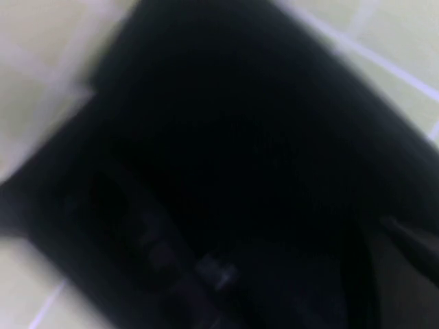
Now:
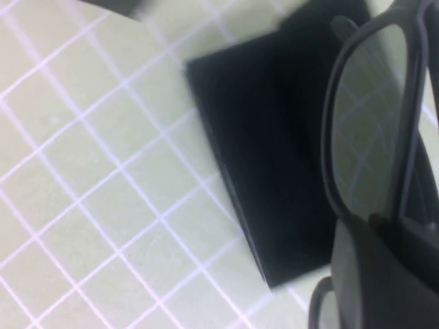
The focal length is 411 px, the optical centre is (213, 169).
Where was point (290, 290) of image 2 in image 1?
out of view
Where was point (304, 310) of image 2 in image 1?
out of view
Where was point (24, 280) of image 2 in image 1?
out of view
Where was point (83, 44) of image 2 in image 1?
out of view
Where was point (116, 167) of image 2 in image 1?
out of view
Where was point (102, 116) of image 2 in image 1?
out of view
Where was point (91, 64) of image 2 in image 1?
out of view
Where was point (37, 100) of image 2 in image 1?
out of view
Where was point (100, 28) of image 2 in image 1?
out of view
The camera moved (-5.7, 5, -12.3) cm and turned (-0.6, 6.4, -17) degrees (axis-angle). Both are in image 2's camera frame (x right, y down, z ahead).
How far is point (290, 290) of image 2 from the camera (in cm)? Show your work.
In image 1: out of view, so can't triangulate
Estimated depth: about 30.0 cm
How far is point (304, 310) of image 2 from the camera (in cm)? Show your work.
In image 1: out of view, so can't triangulate
Estimated depth: about 30.1 cm
